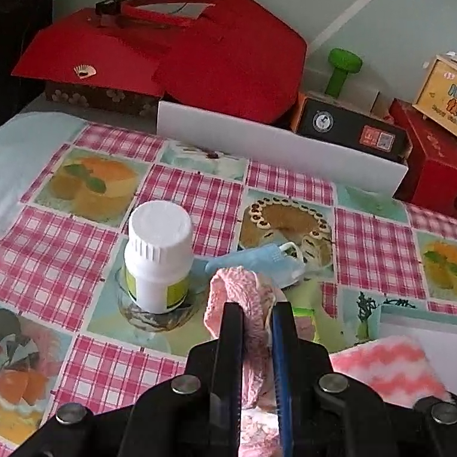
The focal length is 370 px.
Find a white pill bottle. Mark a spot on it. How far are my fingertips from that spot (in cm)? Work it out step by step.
Where the fingertips would meet: pixel (251, 315), depth ≈ 13.1 cm
White pill bottle: pixel (158, 255), depth ≈ 26.5 cm
Ahead = object depth − fingertip depth = 26.5 − 13.1 = 13.4 cm
Right of the fingertips ≈ -6.9 cm
Down from the fingertips ≈ -0.8 cm
Total distance = √(ahead² + right² + down²) = √(13.4² + (-6.9)² + (-0.8)²) = 15.1 cm
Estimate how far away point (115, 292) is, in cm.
33.3
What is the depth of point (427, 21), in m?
0.638
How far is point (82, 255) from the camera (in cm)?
34.8
